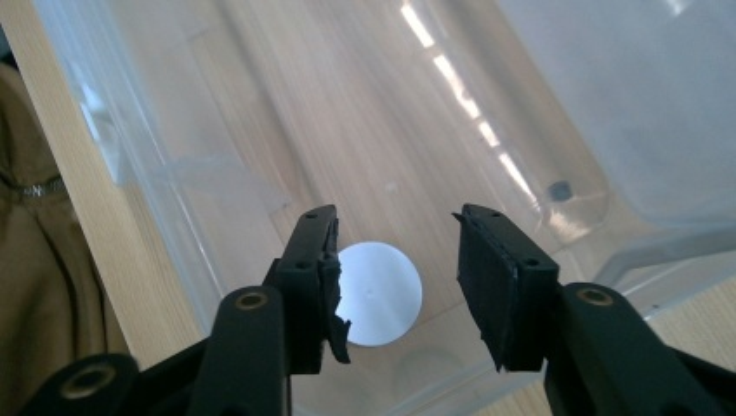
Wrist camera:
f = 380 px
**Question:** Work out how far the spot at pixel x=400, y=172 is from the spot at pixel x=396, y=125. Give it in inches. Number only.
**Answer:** 1.1

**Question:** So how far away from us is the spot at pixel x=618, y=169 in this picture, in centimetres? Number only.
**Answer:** 20.6

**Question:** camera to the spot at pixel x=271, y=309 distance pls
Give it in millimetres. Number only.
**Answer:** 66

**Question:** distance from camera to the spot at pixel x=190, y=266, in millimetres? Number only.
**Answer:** 209

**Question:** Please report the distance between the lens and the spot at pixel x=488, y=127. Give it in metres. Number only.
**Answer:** 0.212

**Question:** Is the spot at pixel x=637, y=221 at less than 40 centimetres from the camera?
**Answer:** Yes

